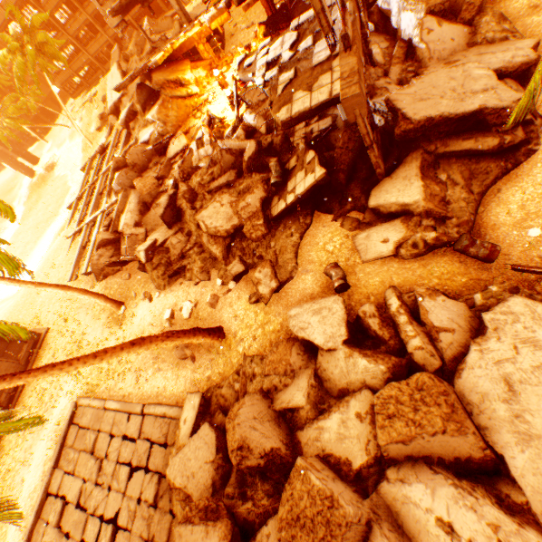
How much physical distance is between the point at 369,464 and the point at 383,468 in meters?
0.29

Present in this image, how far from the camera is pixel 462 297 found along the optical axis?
25.0ft

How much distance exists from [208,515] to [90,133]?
51.8m

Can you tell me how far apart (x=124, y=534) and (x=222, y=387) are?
568cm

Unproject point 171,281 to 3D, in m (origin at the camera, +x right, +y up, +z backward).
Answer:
(-4.63, -0.46, -13.47)

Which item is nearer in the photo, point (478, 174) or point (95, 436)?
point (478, 174)

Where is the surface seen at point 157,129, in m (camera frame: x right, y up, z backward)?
(-7.78, 9.73, -19.45)

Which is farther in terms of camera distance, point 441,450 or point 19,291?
point 19,291

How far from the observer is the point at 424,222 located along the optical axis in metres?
8.34

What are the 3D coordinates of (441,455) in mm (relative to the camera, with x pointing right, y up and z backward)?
(3044, -3279, -5307)

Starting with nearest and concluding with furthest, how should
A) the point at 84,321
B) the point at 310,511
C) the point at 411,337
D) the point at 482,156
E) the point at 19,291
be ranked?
1. the point at 310,511
2. the point at 411,337
3. the point at 482,156
4. the point at 84,321
5. the point at 19,291

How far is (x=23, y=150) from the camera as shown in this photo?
50.5 meters

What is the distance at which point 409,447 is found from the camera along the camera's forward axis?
17.3ft

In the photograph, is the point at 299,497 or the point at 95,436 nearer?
the point at 299,497

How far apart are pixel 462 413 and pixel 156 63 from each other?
20486mm

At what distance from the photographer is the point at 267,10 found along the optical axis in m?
16.9

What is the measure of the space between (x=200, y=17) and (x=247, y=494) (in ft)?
72.7

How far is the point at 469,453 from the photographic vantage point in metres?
5.24

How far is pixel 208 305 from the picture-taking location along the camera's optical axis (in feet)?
37.4

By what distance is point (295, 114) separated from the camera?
24.6ft

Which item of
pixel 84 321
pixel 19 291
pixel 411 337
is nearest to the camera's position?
pixel 411 337

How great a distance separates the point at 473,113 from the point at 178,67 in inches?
747

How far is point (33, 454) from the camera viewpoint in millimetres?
15038
